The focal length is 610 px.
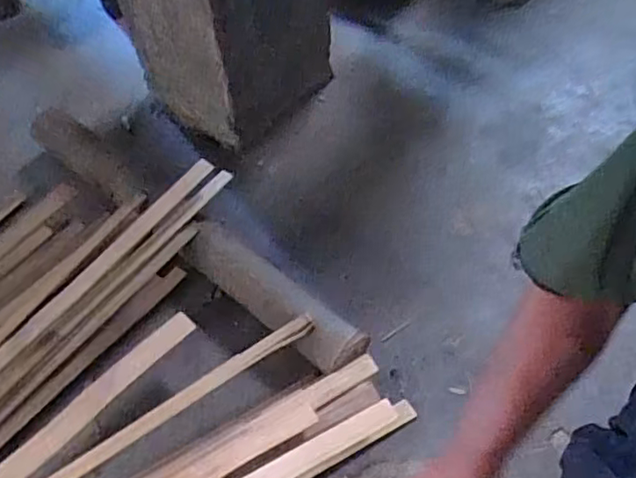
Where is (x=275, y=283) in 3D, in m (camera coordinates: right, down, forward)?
(-0.048, 0.050, 0.685)

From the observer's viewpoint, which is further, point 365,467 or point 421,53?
point 421,53

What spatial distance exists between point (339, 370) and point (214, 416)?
0.492 feet

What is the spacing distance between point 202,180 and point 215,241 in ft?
0.243

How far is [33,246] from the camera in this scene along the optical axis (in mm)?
760

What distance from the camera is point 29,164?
2.741ft

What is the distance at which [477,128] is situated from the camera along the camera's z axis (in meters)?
0.837

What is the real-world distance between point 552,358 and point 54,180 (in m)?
0.683

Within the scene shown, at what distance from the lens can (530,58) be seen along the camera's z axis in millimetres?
899

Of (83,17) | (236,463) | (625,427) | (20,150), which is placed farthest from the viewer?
(83,17)

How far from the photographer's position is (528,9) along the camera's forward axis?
974mm

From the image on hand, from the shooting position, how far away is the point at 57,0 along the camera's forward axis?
3.657ft

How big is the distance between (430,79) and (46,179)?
567 mm

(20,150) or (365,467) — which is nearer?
(365,467)

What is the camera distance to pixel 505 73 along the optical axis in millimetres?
887

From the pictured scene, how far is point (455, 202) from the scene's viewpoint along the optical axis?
30.55 inches

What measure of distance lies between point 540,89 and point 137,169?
58.3 cm

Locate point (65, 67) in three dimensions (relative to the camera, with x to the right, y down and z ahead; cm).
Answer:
(-42.2, -28.7, 101.6)

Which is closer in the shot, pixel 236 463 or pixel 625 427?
pixel 625 427

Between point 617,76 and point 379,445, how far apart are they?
0.645 metres

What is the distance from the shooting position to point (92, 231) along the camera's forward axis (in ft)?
2.435

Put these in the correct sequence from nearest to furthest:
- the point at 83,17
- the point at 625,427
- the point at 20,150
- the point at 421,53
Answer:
1. the point at 625,427
2. the point at 20,150
3. the point at 421,53
4. the point at 83,17

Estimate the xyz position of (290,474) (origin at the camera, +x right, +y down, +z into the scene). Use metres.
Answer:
(-0.024, 0.209, 0.538)
